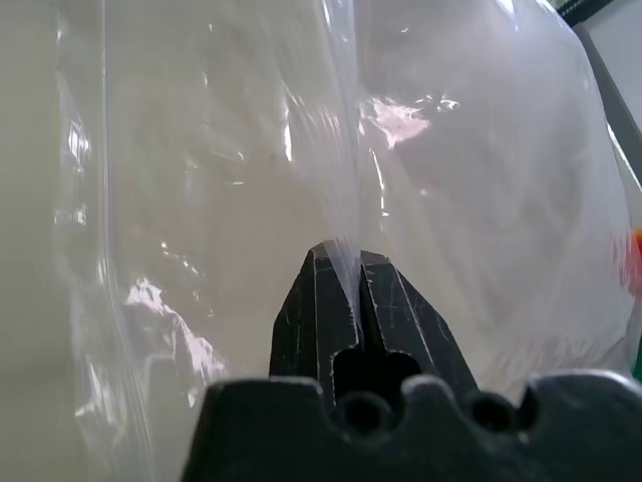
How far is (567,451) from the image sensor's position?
0.047 meters

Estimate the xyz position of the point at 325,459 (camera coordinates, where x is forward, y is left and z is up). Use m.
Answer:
(0.049, -0.001, -0.027)

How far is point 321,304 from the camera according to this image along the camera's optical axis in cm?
7.1

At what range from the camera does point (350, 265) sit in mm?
81

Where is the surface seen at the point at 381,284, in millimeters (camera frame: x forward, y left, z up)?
(76, -12, -8)

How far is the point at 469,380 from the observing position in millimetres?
62

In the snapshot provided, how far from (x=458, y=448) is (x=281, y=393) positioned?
25 millimetres

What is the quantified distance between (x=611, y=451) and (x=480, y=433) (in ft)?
0.046

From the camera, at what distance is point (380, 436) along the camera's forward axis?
5.4 cm

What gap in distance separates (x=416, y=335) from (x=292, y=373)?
22 mm

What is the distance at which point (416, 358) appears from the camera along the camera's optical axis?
6.3cm

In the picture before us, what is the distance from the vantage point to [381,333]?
0.215ft

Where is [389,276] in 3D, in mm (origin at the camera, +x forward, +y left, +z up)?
(78, -14, -7)

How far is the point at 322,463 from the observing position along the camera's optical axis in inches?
1.88

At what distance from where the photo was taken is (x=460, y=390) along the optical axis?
0.062 m

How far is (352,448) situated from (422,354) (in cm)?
2.0

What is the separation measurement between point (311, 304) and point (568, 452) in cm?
4.1
